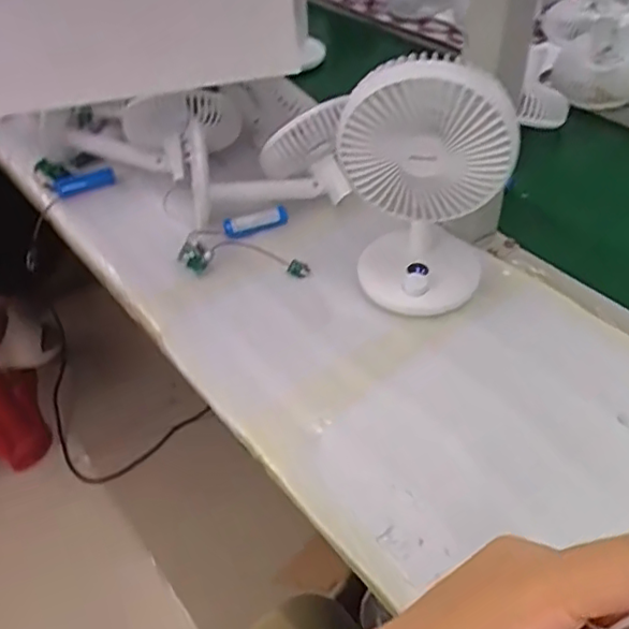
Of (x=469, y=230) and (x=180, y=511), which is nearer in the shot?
(x=469, y=230)

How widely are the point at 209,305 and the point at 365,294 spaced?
0.525 feet

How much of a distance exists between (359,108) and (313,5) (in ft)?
2.325

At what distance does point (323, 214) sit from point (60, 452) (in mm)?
1151

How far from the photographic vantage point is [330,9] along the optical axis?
1.095 metres

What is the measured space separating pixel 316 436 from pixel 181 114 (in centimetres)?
38.4

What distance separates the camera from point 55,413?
1606 mm

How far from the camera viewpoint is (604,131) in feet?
2.770

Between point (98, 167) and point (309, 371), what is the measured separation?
409 millimetres

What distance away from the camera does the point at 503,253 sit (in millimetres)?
662

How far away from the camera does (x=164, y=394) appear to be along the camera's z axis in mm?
1558

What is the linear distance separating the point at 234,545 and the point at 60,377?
1.929ft

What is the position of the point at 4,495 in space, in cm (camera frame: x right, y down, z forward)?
(-70.6, 41.2, 151.1)

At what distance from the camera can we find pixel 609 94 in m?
0.835

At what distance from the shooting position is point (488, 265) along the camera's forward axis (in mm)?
605

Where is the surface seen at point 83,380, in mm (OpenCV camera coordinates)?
(-565, 161, 1620)

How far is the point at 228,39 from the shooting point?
1.860 ft

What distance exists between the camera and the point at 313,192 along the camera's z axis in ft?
2.290

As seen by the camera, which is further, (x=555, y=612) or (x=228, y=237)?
(x=228, y=237)

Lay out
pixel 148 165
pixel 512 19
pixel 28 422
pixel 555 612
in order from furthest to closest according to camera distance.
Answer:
pixel 28 422 > pixel 148 165 > pixel 512 19 > pixel 555 612

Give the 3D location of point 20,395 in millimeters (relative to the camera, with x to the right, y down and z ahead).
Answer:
(-672, 186, 1518)

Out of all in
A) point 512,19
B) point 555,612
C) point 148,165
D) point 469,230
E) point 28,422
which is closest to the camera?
point 555,612
